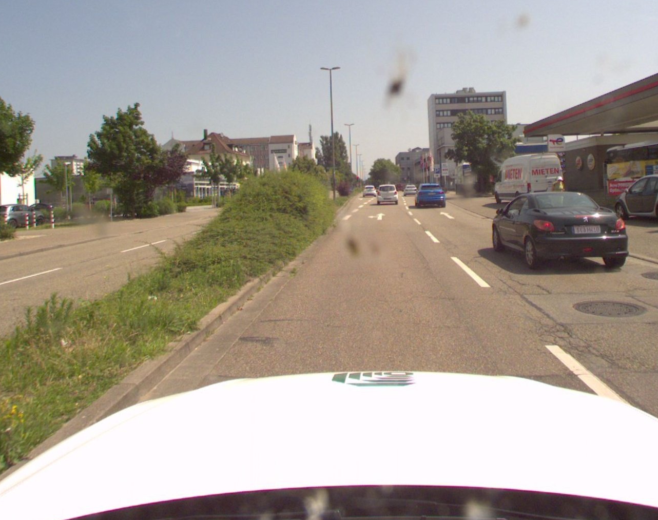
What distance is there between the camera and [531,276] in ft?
26.1

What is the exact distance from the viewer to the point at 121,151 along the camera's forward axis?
29.6 meters

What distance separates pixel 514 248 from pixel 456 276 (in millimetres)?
2701

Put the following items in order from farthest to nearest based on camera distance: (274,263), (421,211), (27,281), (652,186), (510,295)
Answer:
(421,211)
(652,186)
(27,281)
(274,263)
(510,295)

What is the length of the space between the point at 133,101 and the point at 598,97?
90.3ft

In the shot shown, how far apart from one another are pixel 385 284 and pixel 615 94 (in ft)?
76.9

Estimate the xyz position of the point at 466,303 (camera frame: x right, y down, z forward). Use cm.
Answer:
(178, 53, 638)

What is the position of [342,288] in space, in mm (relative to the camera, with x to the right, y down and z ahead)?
(242, 387, 7582)

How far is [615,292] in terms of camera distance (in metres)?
6.54

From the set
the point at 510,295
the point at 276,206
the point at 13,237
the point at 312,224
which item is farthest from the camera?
the point at 13,237

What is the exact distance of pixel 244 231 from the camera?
917cm

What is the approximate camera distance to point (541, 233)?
7927mm

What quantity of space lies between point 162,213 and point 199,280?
3024cm

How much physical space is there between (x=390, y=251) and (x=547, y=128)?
28335 millimetres

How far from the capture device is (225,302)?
6454 mm

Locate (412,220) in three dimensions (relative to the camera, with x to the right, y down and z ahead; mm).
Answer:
(3530, -1611, 20376)

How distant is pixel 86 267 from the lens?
39.1 ft

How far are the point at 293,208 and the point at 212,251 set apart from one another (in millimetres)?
4756

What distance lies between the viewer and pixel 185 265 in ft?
24.6

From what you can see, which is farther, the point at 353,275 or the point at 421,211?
the point at 421,211

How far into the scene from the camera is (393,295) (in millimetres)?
6873

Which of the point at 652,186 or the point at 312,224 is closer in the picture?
the point at 312,224

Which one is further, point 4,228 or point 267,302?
point 4,228
